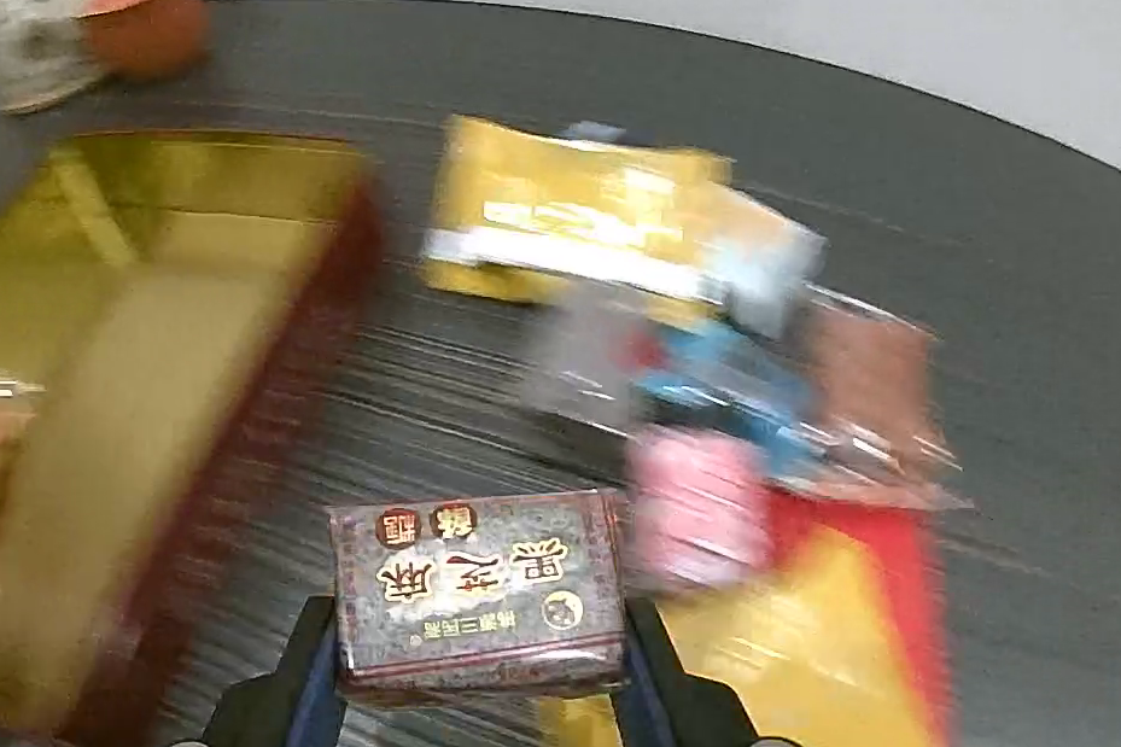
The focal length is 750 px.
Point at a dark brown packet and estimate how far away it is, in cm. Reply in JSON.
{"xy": [479, 589], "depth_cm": 10.5}
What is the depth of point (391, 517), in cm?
11.1
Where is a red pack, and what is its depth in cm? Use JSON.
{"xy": [905, 575], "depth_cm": 19.1}
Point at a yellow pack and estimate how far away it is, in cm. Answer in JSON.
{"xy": [555, 225], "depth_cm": 26.4}
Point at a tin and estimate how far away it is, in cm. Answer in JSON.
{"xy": [290, 381], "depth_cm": 23.0}
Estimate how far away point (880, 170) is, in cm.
31.9
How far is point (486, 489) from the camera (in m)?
0.236
